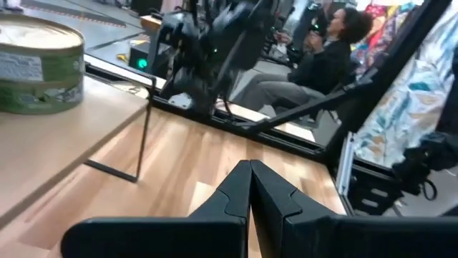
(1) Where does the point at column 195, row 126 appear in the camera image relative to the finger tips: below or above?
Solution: Above.
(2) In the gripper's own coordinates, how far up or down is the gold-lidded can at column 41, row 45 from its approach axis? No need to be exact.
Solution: Up 0.06 m.
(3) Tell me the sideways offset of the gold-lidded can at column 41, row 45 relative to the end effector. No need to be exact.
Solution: Left 0.17 m.
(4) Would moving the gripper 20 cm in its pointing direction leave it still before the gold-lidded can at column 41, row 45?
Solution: No.
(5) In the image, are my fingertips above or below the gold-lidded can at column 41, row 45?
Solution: Below.
